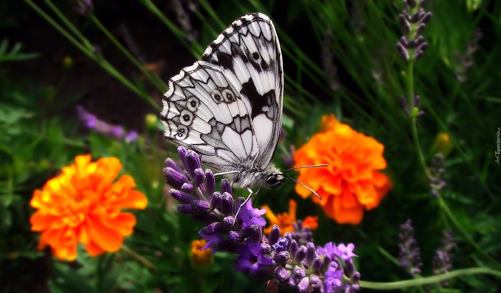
Find the distance between the orange marigold flower at (85, 208) and the camera.
=> 22.4 cm
Work out how far the purple lavender floret at (105, 126) is from the orange marigold flower at (85, 208).
=> 9.2 cm
Which of the surface at (178, 231) and the purple lavender floret at (105, 126) is the camera farther from?
=> the purple lavender floret at (105, 126)
Find how much deeper the surface at (458, 8) is than the surface at (272, 137) in this image.
=> 8.1 cm
camera to the surface at (178, 102) distance pls
=> 20.0 cm
